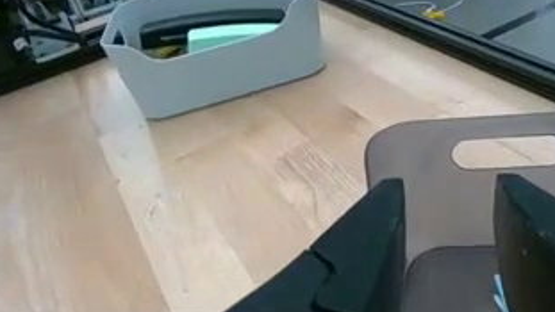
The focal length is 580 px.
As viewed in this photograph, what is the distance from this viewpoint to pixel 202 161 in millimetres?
485

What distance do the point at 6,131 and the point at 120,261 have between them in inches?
11.88

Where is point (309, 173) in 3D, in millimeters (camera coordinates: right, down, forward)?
(25, 13, 427)

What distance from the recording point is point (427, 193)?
303 millimetres

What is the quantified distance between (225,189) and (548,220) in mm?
371

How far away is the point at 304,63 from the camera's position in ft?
1.794

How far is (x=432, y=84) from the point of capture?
0.480 metres

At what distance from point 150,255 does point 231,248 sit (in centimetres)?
5.5

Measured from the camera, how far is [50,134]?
23.74 inches

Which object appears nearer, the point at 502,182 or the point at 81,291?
the point at 502,182

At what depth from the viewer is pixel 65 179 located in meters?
0.524

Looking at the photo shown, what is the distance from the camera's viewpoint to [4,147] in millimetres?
608

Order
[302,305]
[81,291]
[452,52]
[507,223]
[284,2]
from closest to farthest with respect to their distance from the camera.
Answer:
[302,305], [507,223], [81,291], [452,52], [284,2]

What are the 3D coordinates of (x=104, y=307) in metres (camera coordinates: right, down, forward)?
(-0.099, 0.089, 0.378)

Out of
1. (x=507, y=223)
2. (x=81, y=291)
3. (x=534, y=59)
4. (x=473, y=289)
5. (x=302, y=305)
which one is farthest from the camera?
(x=534, y=59)

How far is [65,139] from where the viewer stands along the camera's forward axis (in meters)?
0.587

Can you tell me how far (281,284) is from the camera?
0.068 metres

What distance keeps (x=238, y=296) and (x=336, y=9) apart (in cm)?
43.8

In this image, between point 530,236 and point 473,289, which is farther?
point 473,289

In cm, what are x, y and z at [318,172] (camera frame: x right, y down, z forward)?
(3.1, 1.1, 42.4)

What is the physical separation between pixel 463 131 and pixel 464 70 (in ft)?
0.720

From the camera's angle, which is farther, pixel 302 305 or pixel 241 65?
pixel 241 65

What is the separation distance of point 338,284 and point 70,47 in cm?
74.5
